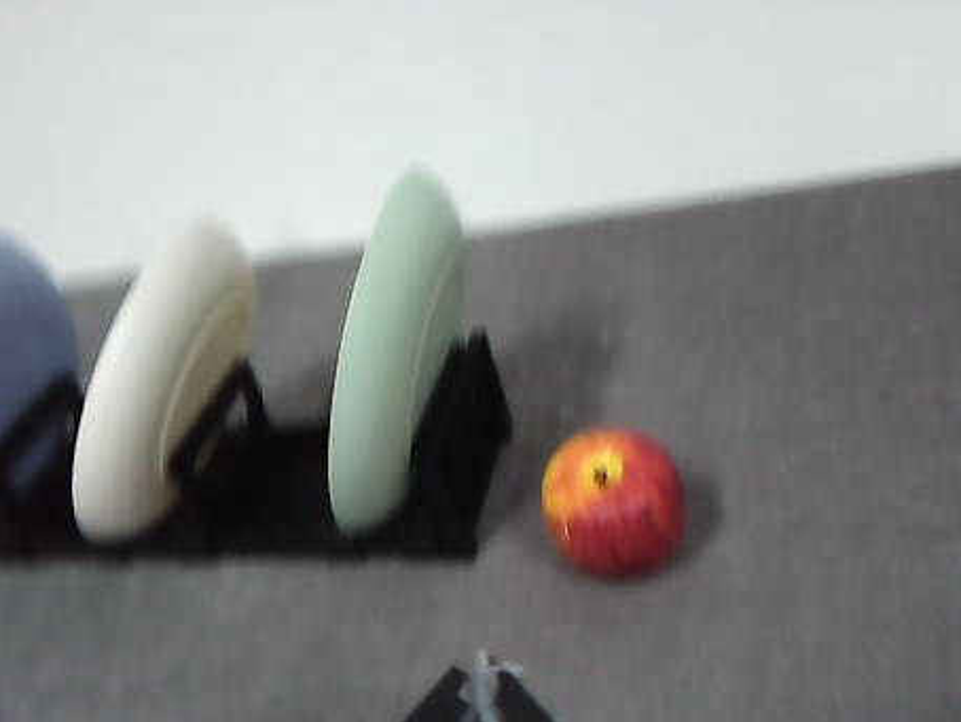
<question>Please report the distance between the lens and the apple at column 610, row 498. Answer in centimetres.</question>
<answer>45.1 cm</answer>
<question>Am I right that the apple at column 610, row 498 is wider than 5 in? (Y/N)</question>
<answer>N</answer>
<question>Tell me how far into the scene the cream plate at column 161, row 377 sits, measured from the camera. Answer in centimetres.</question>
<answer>48.2 cm</answer>
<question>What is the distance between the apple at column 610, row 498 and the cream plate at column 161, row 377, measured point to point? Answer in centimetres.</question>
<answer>23.3 cm</answer>
